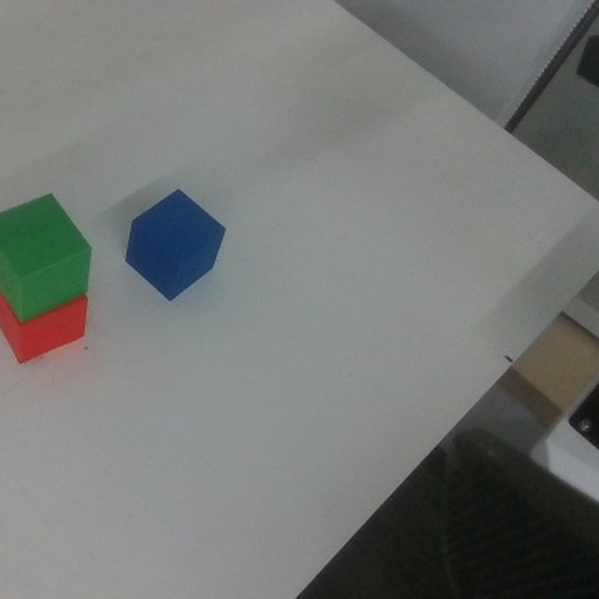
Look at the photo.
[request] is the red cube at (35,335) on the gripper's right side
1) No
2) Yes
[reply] 1
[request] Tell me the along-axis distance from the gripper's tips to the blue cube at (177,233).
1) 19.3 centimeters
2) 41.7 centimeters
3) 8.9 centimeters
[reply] 2
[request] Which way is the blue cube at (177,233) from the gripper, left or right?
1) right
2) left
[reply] 2
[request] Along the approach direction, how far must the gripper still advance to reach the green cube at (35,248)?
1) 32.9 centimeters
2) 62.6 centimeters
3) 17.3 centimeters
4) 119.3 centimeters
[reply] 1
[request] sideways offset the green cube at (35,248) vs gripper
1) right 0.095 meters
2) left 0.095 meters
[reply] 2
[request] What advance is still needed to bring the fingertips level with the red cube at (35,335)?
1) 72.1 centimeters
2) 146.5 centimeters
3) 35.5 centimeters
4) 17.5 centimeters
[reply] 3
